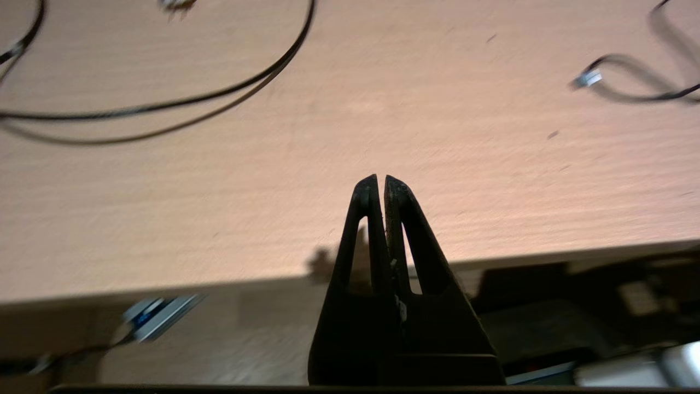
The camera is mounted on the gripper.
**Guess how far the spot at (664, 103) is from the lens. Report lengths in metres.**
Approximately 0.296 metres.

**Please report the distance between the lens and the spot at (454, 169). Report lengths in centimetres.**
Estimated at 27.2 centimetres.

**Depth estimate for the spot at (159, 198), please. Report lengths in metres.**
I'd estimate 0.262 metres.

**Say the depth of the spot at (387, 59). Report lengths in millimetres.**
Around 321 millimetres.

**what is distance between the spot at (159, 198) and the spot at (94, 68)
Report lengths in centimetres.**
15.9 centimetres or so.

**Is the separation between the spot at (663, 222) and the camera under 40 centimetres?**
Yes

